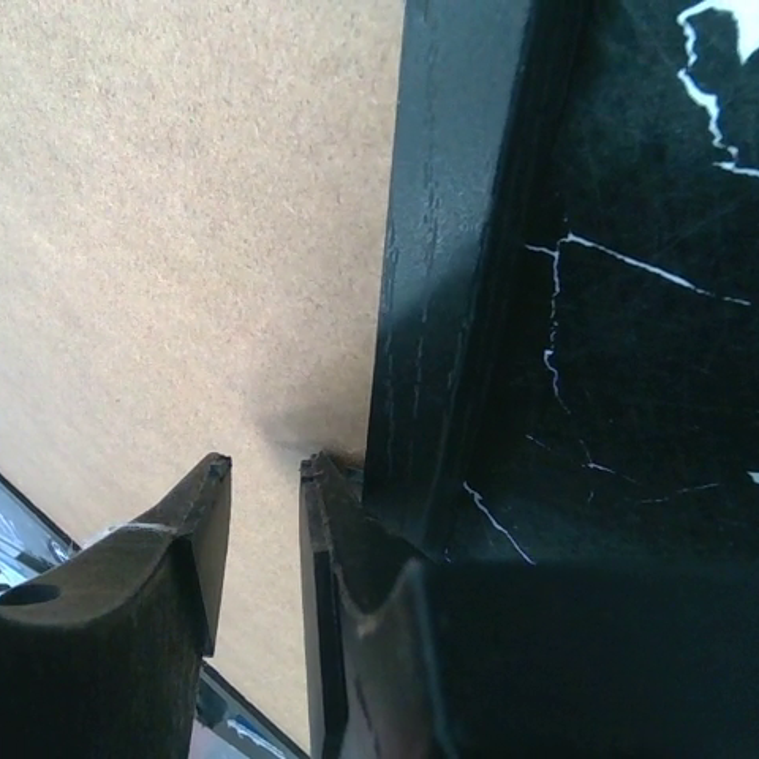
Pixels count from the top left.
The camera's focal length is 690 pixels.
In gripper-forward terms, how far away is the board at <100, 206> from the tips? 4.9 cm.
how much do we shift the wrist sideways to center the fingers on the board at <100, 206> Left by 3.6 cm.
